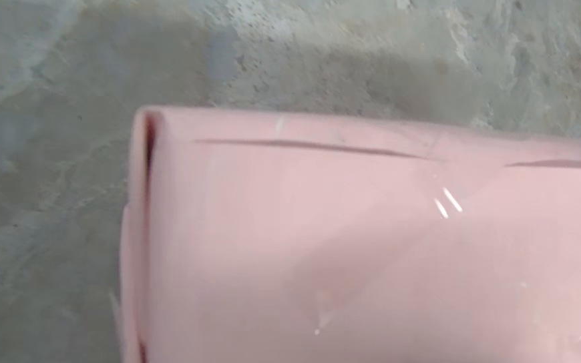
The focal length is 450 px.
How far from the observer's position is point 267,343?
3.24 inches

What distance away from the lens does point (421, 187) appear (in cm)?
9.4

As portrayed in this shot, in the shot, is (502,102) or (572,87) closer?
(502,102)

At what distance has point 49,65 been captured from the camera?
0.152 m

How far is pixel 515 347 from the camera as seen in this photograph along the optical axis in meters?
0.095

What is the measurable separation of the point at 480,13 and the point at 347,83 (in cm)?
9.2

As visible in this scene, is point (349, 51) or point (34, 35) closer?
point (34, 35)

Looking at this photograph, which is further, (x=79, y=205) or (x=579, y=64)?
(x=579, y=64)

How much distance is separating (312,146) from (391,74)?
0.384 ft

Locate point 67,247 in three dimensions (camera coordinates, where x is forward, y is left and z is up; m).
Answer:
(0.145, 0.062, -0.018)

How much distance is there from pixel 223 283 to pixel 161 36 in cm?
10.6

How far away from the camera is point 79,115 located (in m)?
0.152

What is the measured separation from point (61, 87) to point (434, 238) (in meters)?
0.119

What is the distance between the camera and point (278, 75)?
0.578ft

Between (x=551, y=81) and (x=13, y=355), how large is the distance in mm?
260

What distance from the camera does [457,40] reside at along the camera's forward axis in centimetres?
21.2

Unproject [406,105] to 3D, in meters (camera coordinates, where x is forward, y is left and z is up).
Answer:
(0.195, -0.052, 0.031)

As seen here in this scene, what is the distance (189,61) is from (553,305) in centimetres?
13.5

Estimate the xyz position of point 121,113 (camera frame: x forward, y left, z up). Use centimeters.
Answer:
(15.6, 5.1, 1.9)

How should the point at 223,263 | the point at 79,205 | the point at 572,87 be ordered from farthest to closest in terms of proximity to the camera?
the point at 572,87, the point at 79,205, the point at 223,263

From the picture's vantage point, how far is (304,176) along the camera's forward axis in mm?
89

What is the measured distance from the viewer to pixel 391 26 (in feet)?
0.651

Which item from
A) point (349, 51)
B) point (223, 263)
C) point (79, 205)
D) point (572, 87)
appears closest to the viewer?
point (223, 263)
